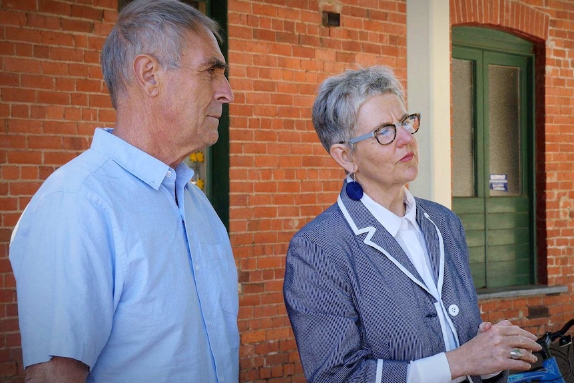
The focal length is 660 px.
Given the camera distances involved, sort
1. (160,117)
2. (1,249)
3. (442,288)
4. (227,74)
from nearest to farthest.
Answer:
(160,117)
(442,288)
(1,249)
(227,74)

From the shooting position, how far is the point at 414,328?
91.5 inches

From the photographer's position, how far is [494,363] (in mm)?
2201

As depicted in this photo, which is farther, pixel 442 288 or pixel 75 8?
pixel 75 8

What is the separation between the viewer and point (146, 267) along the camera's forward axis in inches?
71.1

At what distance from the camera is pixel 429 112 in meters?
5.90

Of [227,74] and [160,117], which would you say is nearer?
[160,117]

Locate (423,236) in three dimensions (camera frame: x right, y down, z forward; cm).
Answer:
(54, 18, 261)

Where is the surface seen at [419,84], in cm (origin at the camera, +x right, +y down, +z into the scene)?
(119, -96, 594)

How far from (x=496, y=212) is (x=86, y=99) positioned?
445cm

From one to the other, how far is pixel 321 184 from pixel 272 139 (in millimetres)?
585

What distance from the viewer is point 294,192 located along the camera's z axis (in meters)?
5.32

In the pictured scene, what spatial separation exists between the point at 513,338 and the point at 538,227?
5220 millimetres

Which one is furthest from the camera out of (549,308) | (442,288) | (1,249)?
(549,308)

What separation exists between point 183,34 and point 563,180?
237 inches

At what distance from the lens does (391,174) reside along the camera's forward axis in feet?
8.34

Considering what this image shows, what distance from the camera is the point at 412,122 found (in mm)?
2557

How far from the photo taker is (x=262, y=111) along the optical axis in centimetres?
518

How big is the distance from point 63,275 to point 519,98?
6.45 m

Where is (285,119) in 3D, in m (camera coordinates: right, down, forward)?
(-0.01, -0.57, 5.29)

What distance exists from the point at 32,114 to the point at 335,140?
2461mm

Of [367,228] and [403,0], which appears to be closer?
[367,228]

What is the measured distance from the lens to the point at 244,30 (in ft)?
16.6
